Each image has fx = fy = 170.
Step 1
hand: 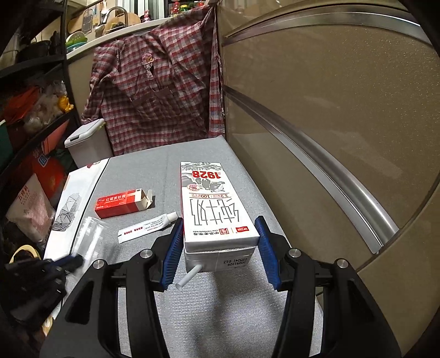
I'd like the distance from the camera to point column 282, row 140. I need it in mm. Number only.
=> 239
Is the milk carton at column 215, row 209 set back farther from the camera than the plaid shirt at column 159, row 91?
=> No
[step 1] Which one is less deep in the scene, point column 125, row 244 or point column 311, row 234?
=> point column 311, row 234
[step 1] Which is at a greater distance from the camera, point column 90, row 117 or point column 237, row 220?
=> point column 90, row 117
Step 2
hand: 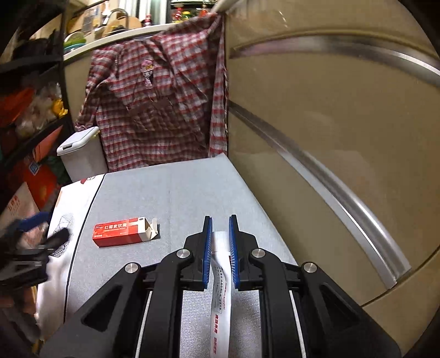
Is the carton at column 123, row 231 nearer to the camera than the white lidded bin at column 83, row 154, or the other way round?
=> carton
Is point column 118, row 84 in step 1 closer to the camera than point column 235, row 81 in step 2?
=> No
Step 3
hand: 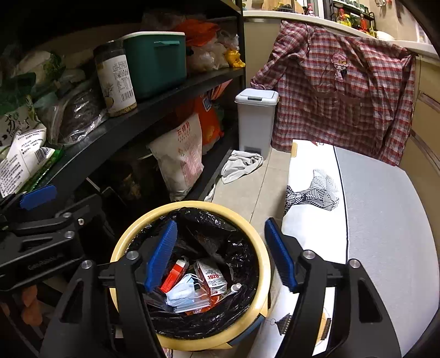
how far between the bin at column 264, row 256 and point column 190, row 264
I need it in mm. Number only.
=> 259
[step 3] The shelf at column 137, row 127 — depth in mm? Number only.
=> 269
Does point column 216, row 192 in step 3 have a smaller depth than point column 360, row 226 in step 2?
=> No
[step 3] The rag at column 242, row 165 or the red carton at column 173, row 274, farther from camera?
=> rag
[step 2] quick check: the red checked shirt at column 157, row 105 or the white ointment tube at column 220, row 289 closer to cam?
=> white ointment tube
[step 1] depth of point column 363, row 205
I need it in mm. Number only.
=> 109
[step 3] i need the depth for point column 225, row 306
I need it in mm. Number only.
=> 234
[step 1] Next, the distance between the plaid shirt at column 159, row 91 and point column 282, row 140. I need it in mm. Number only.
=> 658
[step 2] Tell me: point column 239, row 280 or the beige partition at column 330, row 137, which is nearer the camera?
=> point column 239, row 280
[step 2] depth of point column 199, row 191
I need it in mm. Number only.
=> 356
